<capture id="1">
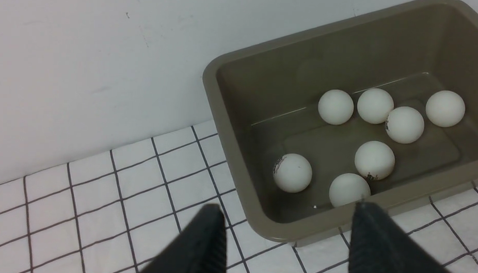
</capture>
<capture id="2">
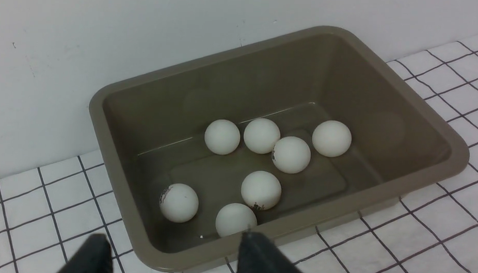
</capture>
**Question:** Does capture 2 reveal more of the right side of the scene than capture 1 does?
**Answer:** yes

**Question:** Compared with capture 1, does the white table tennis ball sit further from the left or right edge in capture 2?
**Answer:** right

